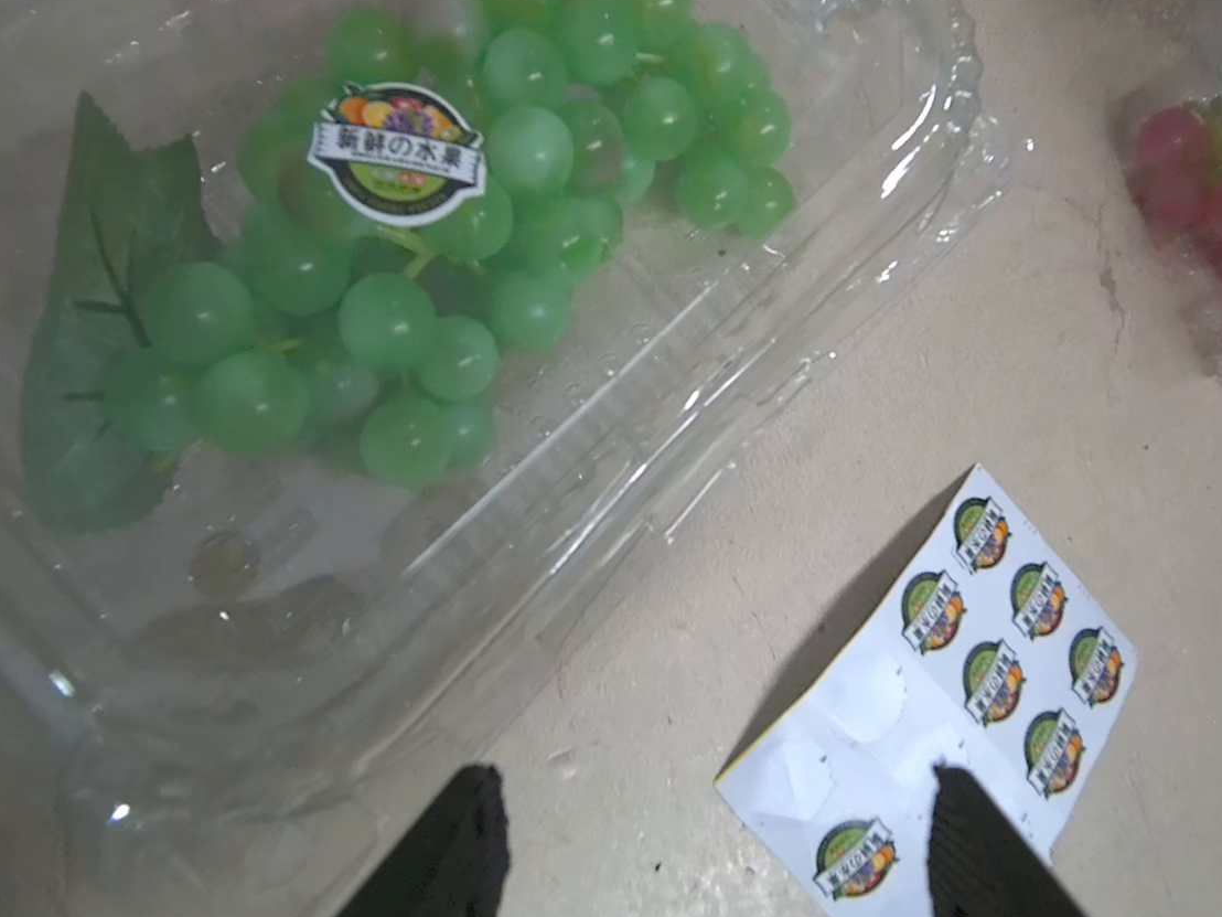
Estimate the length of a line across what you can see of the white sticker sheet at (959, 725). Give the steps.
True span ≈ 11.4 cm
Edge pixels: (815, 899), (1080, 581)
Apparent span = √((1080 − 815)² + (899 − 581)²) = 414 px
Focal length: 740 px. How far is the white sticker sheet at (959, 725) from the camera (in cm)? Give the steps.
Distance from the camera = focal length × true span ÷ apparent span = 740 × 11.4 ÷ 414 = 20.4 cm
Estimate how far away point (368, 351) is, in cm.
14.9
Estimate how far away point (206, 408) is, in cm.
13.8
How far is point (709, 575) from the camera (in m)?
0.199
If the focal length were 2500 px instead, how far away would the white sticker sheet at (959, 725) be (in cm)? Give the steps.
Distance from the camera = focal length × true span ÷ apparent span = 2500 × 11.4 ÷ 414 = 68.8 cm
